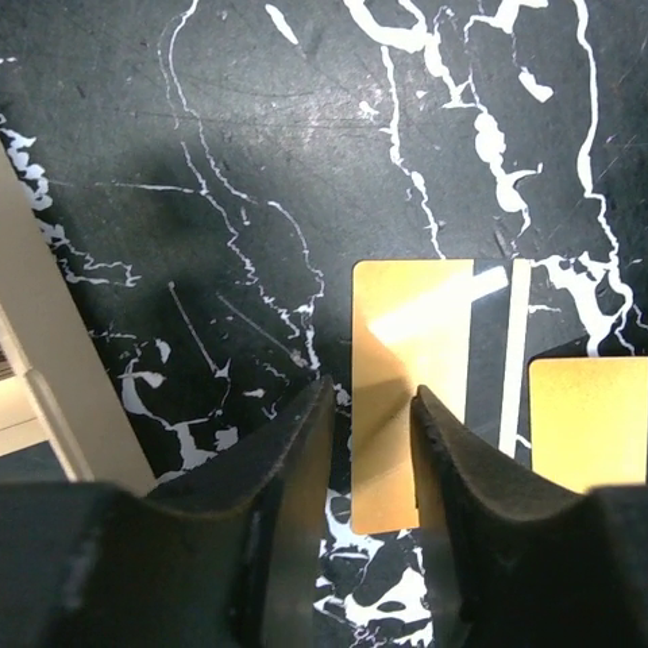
Q: From the wrist camera's view, which side of the striped gold card near (601, 419) faces away from the gripper: left or right?
A: Right.
Q: In photo terms, if a rope tied to the striped gold card near (601, 419) is pulled rightwards, does the striped gold card near (601, 419) move away from the centre or toward the centre?
A: Away from the centre.
